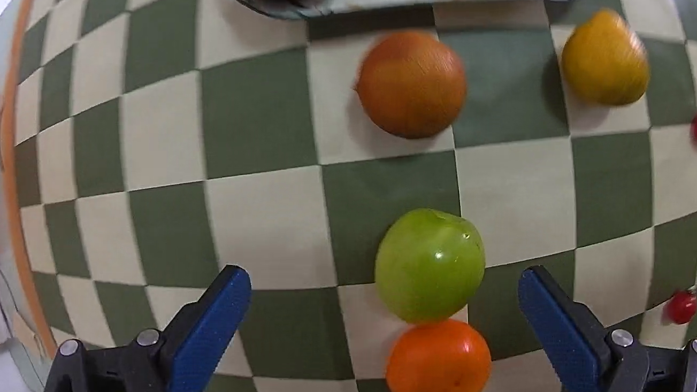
quick check: the checkered tablecloth seen at (273, 215) or the reddish-orange fruit seen at (413, 84) closer to cam?
the reddish-orange fruit
Need depth of the green apple seen at (429, 266) from the camera. Roughly is fine.
14 cm
Estimate the real-world distance between the reddish-orange fruit seen at (413, 84) and the checkered tablecloth seen at (273, 215). Roughly is fine.
12 cm
Would a 7 cm slot accommodate the reddish-orange fruit seen at (413, 84) widthwise? Answer yes or no.
yes
I want to know how far the yellow fruit seen at (605, 58) is from the camera. Roughly is fine.
14 cm
Checking: how far is the orange seen at (438, 368) from my camera right now? Roughly is fine.
15 cm
